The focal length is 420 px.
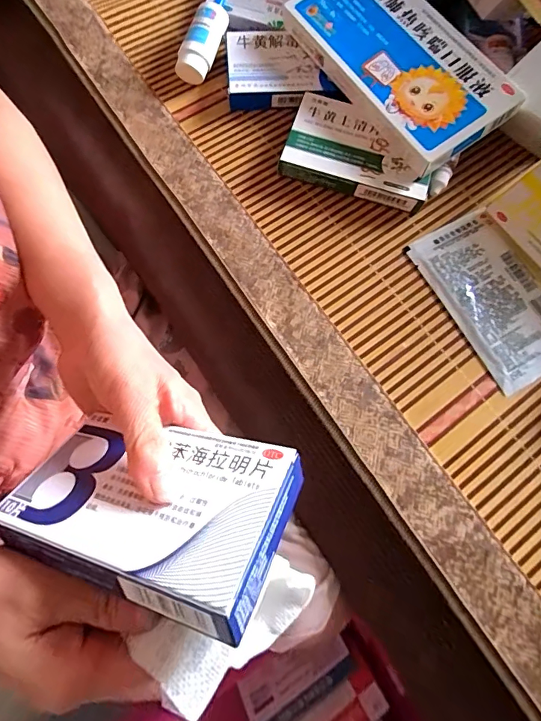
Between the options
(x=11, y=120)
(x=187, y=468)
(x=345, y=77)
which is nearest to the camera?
(x=187, y=468)

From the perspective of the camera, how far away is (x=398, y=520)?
323 mm

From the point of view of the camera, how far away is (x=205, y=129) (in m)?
0.372

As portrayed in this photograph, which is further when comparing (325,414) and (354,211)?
(354,211)

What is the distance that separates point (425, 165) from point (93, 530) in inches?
13.23

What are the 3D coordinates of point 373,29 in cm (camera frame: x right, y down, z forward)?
(9.5, -29.9, 33.1)

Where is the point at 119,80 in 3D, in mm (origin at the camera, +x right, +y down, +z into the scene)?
(-148, -275, 366)

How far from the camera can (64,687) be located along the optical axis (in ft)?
0.666

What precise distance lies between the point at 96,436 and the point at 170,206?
20.7 cm

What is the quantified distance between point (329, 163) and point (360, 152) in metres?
0.033

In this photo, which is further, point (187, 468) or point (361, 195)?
point (361, 195)

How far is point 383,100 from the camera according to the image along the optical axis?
0.329 m

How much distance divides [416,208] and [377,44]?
15.3cm

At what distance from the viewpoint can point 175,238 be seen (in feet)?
1.163

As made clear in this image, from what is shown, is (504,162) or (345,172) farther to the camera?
(504,162)

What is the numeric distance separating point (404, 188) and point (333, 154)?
6.8 cm

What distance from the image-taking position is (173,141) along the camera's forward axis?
1.194 feet

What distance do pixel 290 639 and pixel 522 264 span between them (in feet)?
1.104

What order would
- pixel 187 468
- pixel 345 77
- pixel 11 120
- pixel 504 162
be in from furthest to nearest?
1. pixel 504 162
2. pixel 345 77
3. pixel 11 120
4. pixel 187 468

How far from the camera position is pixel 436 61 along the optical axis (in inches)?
12.70

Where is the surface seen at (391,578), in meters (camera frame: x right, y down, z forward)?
(0.083, 0.142, 0.332)

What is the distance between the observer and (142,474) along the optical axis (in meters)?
0.203

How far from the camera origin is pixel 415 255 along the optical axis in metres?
0.353
